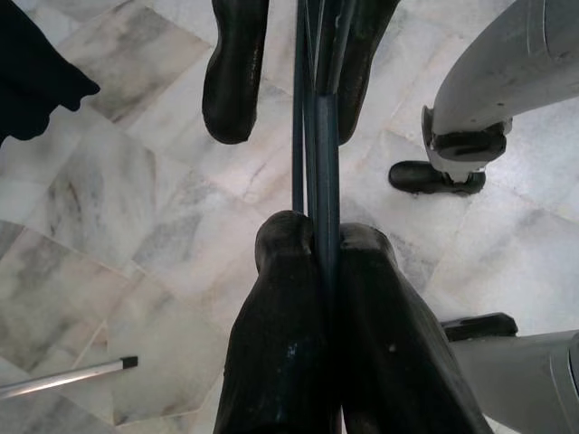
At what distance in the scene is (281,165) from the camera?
2.788 ft

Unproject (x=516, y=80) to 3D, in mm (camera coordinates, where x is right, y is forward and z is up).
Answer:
(167, 272, 102)

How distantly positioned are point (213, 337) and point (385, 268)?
820 mm

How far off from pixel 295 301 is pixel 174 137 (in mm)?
928

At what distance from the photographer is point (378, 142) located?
81.0 centimetres

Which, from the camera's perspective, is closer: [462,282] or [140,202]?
[462,282]

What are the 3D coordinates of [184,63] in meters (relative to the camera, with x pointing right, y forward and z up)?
(-0.281, 0.945, 0.397)

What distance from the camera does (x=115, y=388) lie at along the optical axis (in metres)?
0.848

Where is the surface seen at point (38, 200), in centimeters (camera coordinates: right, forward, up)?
(-67.0, 96.0, 4.4)

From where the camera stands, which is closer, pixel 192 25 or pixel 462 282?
pixel 462 282

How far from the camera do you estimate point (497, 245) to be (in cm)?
73.2

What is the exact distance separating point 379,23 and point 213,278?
798 mm

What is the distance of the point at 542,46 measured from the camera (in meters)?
0.237

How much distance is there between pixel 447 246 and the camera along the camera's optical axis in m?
0.748

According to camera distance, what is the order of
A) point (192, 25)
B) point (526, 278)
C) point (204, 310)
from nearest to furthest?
point (526, 278)
point (204, 310)
point (192, 25)

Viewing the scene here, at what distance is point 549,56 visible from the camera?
0.237m

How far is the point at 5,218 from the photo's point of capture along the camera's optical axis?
970mm

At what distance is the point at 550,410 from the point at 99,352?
0.909 meters

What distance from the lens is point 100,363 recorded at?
80.9cm

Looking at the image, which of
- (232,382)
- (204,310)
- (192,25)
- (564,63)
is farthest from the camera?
(192,25)

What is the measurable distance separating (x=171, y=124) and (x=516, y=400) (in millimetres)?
886

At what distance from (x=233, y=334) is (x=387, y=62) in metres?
0.891

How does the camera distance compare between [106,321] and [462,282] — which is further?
[106,321]
